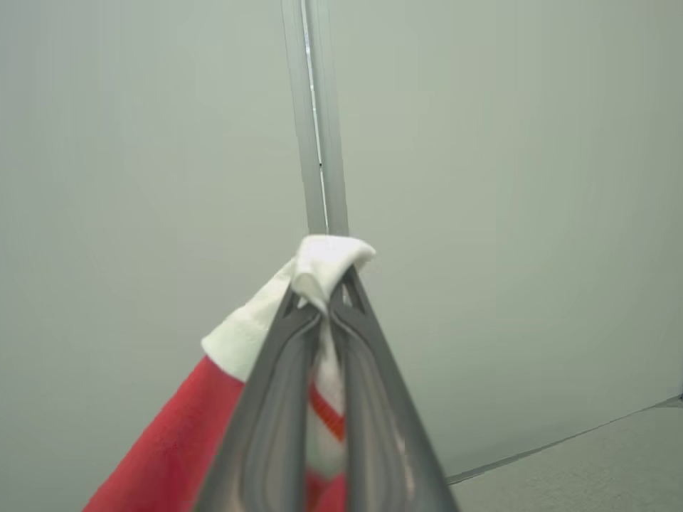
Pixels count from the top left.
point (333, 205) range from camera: 49 cm.
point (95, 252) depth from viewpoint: 43 cm.
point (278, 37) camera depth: 43 cm.
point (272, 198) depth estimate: 46 cm.
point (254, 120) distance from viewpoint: 44 cm.
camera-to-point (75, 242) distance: 42 cm.
